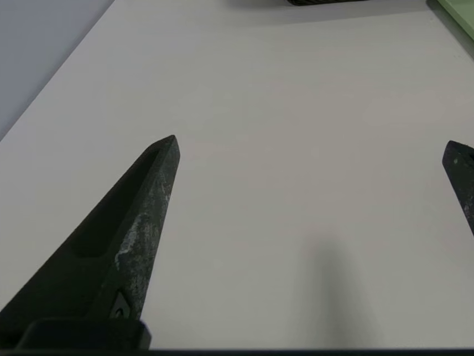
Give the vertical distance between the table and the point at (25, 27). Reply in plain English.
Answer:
Its height is 4.9 cm.
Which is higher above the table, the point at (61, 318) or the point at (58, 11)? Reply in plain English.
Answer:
It's the point at (61, 318).
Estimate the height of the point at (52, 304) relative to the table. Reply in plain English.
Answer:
It's 11.5 cm up.
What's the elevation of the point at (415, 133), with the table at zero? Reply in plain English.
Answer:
It's 0.0 cm up.
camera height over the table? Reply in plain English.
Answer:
It's 17.3 cm up.
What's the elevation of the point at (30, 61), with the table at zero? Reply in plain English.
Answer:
It's 2.3 cm up.
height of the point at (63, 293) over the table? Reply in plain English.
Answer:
It's 11.4 cm up.
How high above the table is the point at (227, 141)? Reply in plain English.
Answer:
Its height is 0.0 cm.
